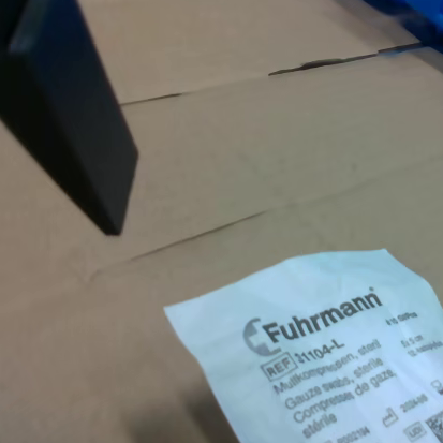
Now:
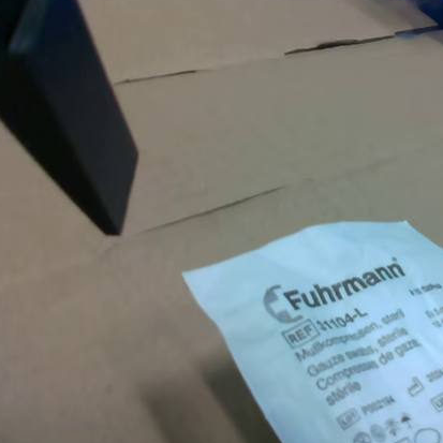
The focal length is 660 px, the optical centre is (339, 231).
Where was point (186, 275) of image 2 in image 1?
[167, 309]
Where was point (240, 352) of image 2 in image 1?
[220, 386]
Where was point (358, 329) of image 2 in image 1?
[335, 361]
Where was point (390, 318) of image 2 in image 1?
[367, 348]
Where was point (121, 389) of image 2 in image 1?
[106, 420]
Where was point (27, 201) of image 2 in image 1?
[14, 231]
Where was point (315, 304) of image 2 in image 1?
[294, 336]
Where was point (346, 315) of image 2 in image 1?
[324, 347]
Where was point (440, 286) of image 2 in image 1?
[416, 315]
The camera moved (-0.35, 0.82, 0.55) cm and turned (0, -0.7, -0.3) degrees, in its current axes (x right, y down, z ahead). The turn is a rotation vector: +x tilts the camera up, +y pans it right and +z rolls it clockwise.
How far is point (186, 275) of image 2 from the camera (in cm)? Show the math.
In image 1: (167, 309)
Lens distortion: small
Corrected for the turn = (167, 309) rotated by (0, 0.7, 0.3) degrees = (175, 308)
Shift in y = 308 - 275 = 33 px
Pixels from centre = 308 - 231 = 77 px
Depth = (focal length × move down - pixels from centre × move ahead) / shift = (660 × 0.82 - 77 × 0.55) / 33 = (541.2 - 42.35) / 33 = 498.85 / 33 = 15.1 cm
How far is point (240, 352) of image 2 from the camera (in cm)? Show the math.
In image 1: (220, 386)
Lens distortion: small
Corrected for the turn = (220, 386) rotated by (0, 0.7, 0.3) degrees = (228, 385)
Shift in y = 385 - 352 = 33 px
Pixels from centre = 385 - 231 = 154 px
Depth = (focal length × move down - pixels from centre × move ahead) / shift = (660 × 0.82 - 154 × 0.55) / 33 = (541.2 - 84.7) / 33 = 456.5 / 33 = 13.8 cm
